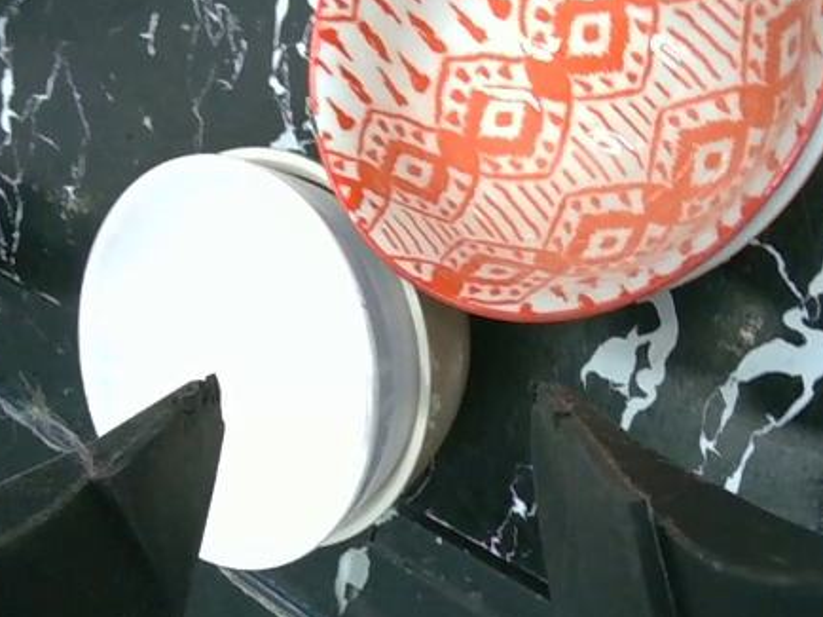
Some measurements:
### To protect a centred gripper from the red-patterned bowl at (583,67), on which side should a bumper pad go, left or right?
right

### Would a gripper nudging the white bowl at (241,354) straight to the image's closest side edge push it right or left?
left

